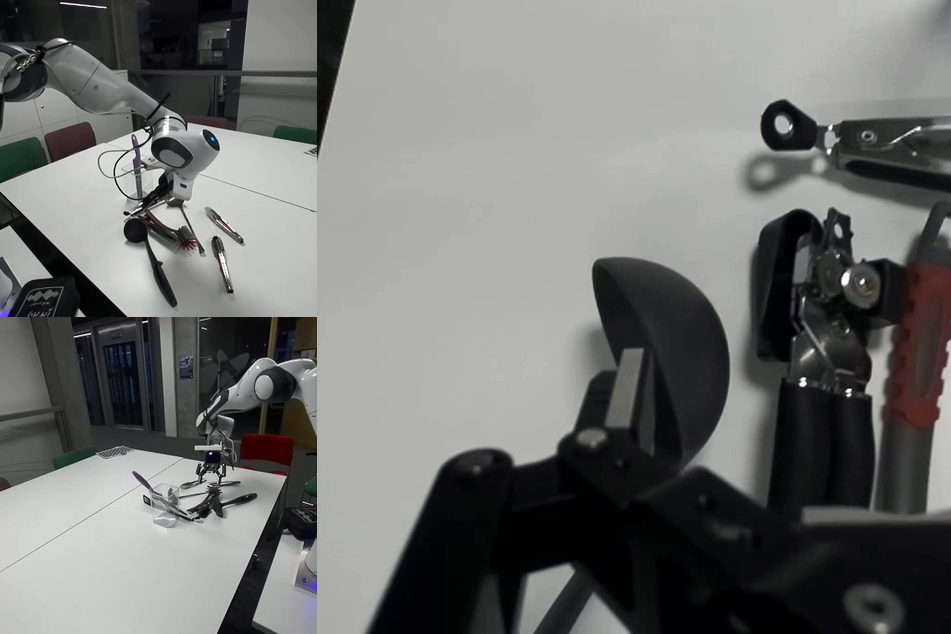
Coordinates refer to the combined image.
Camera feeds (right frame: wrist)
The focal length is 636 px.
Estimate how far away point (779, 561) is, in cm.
7.8
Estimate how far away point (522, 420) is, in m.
0.297
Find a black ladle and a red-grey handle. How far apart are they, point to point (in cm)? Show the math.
Black ladle: pixel (685, 337), depth ≈ 22.2 cm
Red-grey handle: pixel (926, 337), depth ≈ 27.2 cm
Difference in the image plane ≈ 10.2 cm
Depth difference = 27.2 - 22.2 = 5.0 cm
Total distance = √(difference in the image plane² + depth difference²) = √(10.2² + 5.0²) = 11.4 cm
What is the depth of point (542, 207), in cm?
33.0
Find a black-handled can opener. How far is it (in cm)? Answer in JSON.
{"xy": [824, 355], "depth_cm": 26.2}
